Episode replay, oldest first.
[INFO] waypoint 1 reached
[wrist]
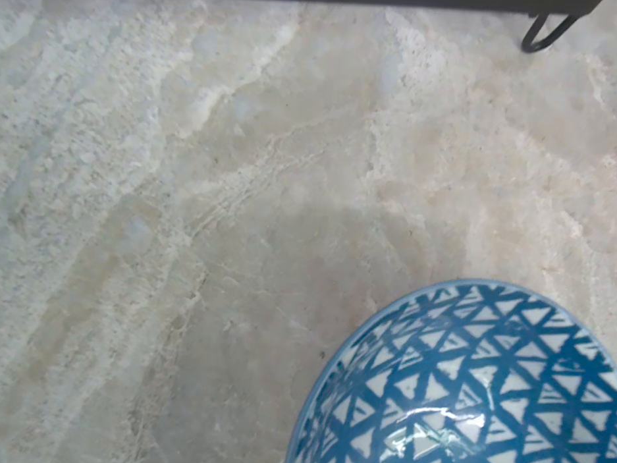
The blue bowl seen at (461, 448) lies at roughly 15.3 centimeters from the camera.
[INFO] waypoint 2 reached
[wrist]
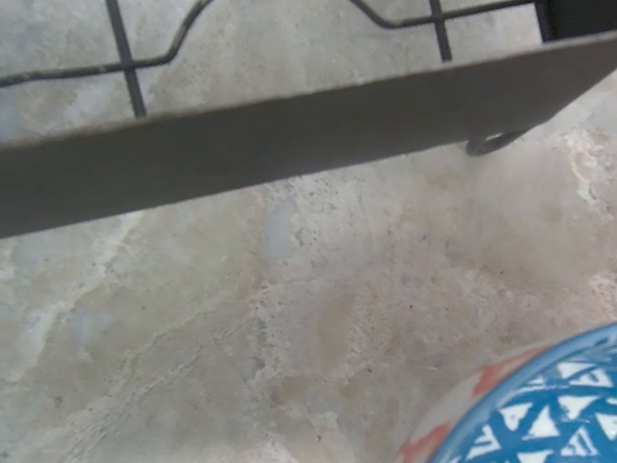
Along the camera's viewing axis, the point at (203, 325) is 14.8 centimeters out.
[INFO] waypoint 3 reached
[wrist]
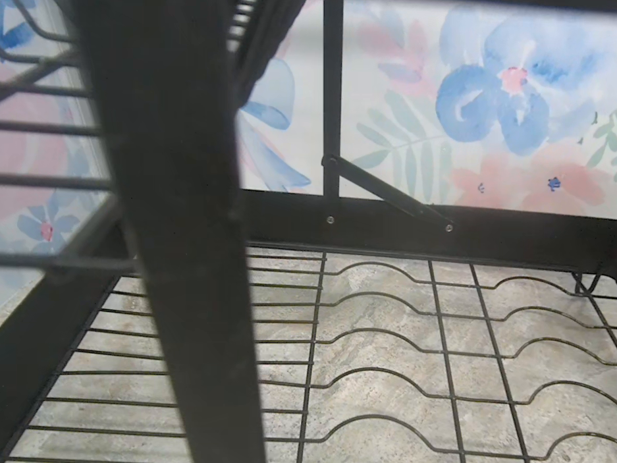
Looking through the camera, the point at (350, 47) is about 41.8 centimeters away.
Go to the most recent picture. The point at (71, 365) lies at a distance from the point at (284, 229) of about 17.4 centimeters.
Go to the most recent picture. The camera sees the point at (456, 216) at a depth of 34.5 centimeters.
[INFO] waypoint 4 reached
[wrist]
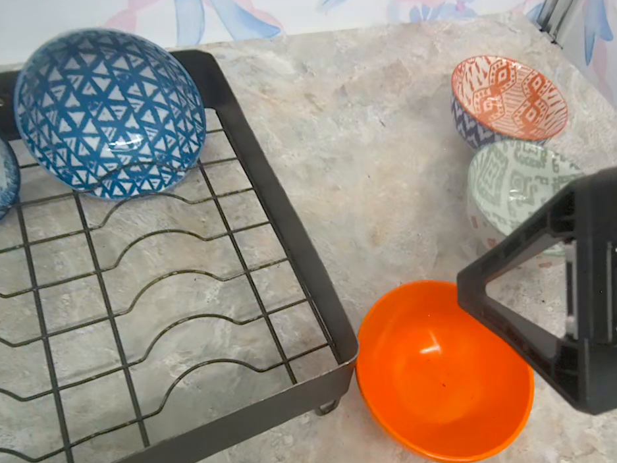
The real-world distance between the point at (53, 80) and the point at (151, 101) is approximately 6.5 centimeters.
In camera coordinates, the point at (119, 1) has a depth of 50.1 centimeters.
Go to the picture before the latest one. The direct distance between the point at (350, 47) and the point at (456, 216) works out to 17.4 centimeters.
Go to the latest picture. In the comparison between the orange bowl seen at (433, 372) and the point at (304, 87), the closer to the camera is the orange bowl seen at (433, 372).
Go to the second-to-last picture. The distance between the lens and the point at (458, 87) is 40.2 centimeters.
